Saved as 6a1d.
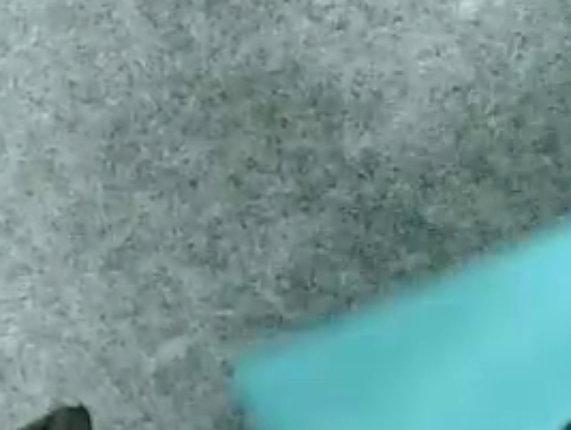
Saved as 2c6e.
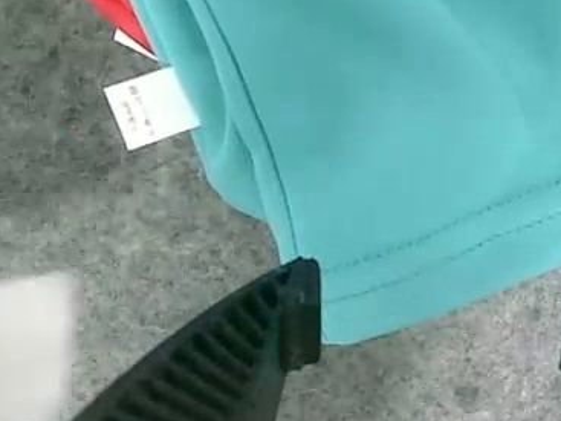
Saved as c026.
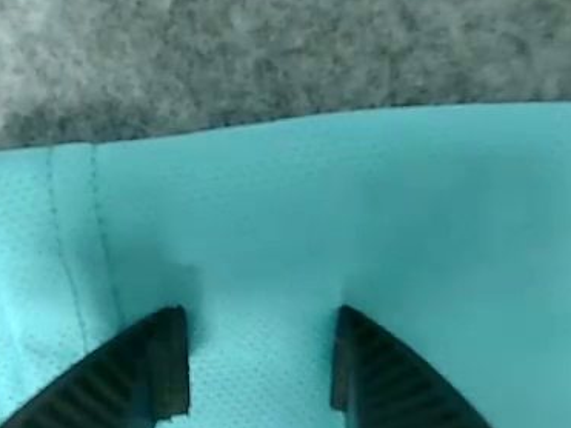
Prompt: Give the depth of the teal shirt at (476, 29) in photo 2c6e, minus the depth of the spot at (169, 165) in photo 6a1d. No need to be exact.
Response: -103 mm.

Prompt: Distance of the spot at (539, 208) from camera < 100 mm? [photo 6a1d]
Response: No.

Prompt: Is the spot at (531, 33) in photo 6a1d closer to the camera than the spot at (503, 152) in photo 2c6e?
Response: No.

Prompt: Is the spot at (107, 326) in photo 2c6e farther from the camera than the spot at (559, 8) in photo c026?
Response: Yes.

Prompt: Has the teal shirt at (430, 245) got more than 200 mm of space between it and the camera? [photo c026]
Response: No.

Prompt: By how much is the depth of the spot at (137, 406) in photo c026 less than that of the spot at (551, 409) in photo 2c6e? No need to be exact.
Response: 138 mm.

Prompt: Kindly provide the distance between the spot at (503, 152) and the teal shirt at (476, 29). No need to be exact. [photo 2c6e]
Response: 27 mm.

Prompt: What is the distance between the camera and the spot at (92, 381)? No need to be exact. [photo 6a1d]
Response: 227 mm.

